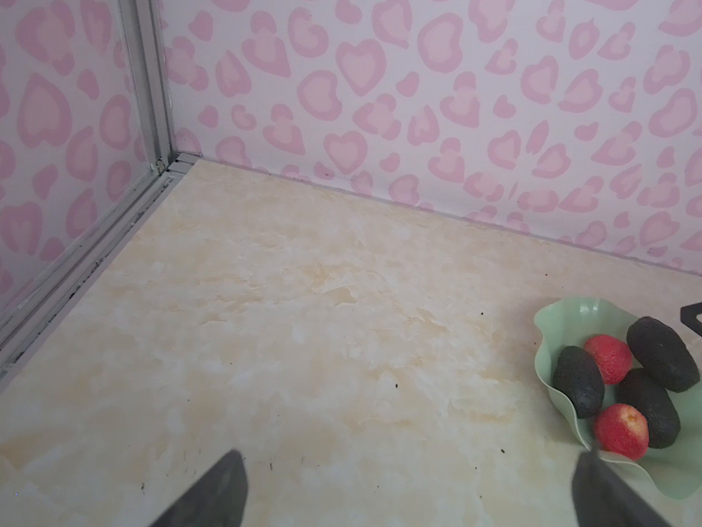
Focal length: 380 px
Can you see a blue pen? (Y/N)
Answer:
N
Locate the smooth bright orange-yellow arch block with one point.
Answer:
I can't tell, because I don't see any smooth bright orange-yellow arch block.
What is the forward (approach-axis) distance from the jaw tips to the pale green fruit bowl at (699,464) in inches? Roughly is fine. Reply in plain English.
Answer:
The approach depth from the fingertips to the pale green fruit bowl at (699,464) is about 8 inches.
